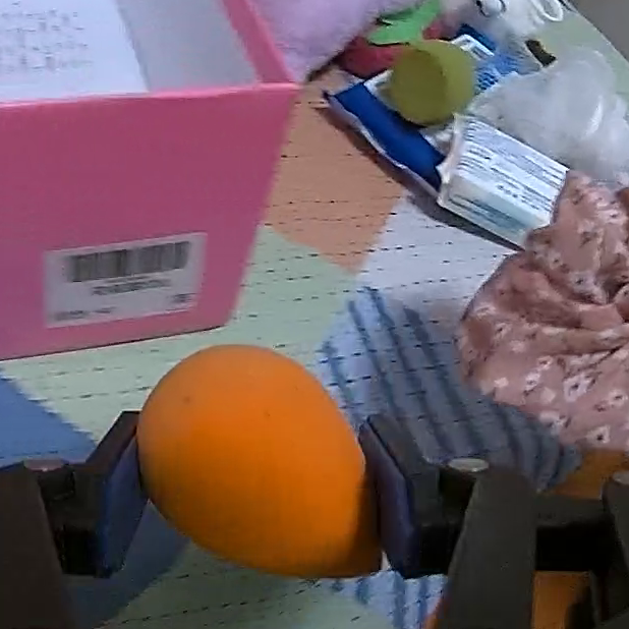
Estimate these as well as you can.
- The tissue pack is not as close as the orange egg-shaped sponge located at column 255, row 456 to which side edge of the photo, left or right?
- Left
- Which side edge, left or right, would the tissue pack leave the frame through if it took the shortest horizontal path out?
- Right
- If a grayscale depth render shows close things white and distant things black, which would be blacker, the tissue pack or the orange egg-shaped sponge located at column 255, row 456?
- The tissue pack
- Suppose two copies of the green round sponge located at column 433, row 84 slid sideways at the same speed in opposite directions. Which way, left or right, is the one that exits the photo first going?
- Right
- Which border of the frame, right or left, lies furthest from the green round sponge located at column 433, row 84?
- Left
